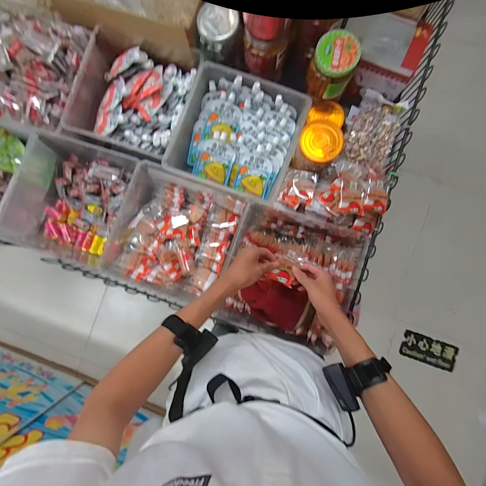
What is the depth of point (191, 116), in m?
0.620
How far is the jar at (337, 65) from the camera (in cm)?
61.8
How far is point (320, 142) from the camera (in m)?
0.570
